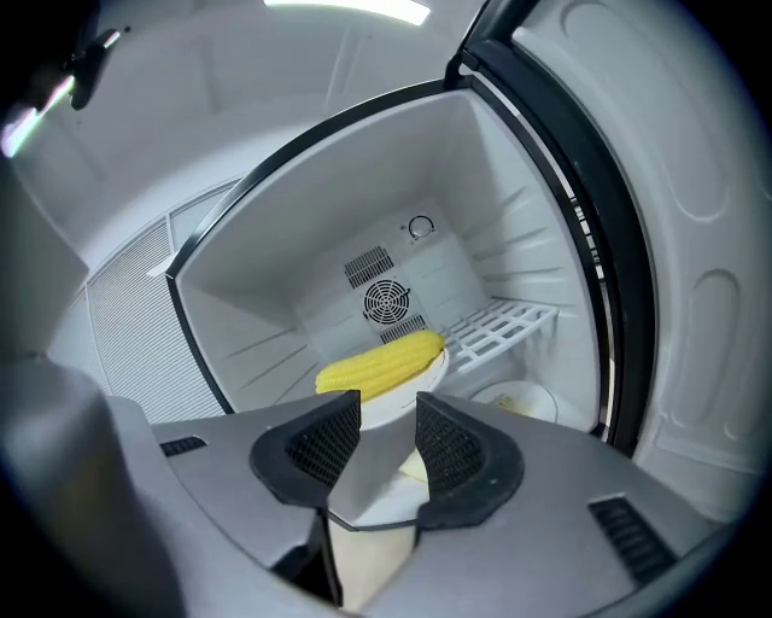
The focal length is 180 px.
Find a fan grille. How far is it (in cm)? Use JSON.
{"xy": [390, 301], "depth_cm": 31.8}
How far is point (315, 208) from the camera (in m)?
0.180
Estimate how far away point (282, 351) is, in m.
0.259
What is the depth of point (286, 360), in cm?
25.6
